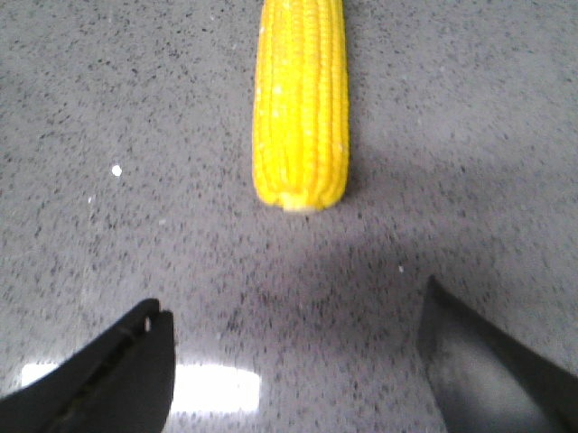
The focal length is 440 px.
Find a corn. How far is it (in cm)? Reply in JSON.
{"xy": [300, 100], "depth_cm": 22.6}
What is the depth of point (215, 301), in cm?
24.8
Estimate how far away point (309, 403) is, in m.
0.238
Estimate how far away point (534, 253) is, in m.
0.257
